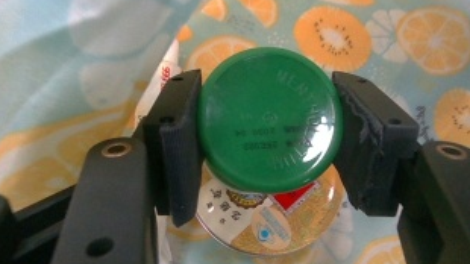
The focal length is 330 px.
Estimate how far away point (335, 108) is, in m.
0.10
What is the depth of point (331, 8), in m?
0.21
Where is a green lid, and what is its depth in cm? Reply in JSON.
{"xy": [269, 120], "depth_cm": 9.7}
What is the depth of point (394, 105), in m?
0.09
